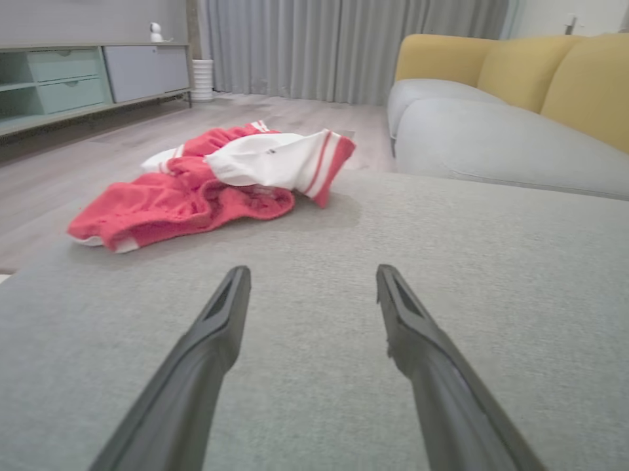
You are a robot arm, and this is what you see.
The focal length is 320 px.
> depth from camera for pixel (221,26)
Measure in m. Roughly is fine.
Around 3.5 meters.
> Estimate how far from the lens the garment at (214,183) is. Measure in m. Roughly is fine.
Around 0.3 meters.
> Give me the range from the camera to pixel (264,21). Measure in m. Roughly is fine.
Around 3.4 meters.
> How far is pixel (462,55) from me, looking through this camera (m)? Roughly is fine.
Around 2.5 meters.
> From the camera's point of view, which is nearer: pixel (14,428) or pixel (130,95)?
Pixel (14,428).
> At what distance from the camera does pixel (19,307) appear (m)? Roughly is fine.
Around 0.2 meters.
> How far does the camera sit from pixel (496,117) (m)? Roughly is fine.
Around 1.1 meters.
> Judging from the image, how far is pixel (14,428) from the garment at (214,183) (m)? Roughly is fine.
Around 0.2 meters.
